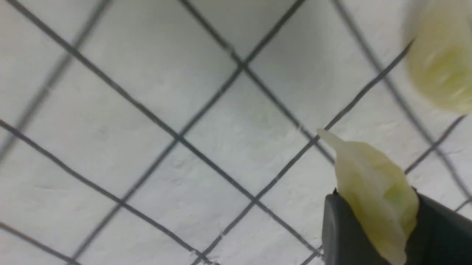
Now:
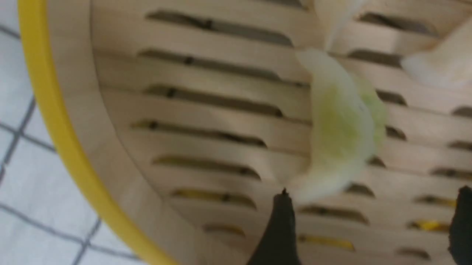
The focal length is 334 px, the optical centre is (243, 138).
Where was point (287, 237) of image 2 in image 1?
on the gripper
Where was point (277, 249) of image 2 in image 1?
on the gripper
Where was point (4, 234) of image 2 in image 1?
out of view
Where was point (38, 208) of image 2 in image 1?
out of view
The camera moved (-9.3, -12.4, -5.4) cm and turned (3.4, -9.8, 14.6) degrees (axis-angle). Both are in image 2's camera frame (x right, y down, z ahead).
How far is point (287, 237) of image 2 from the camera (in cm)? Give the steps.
Match in image 1: it moves with the camera, so can't triangulate
Depth ~ 8.9 cm
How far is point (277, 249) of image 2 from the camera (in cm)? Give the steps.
Match in image 1: it moves with the camera, so can't triangulate
Depth ~ 8.5 cm
